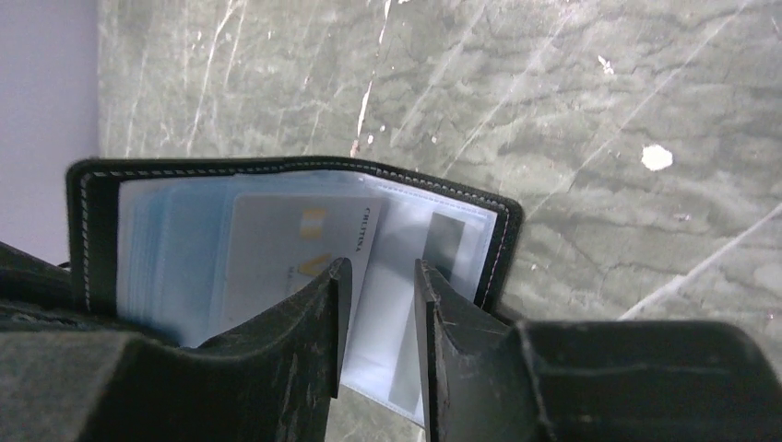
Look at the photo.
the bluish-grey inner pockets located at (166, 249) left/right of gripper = left
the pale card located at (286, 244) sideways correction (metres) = 0.033 to the left
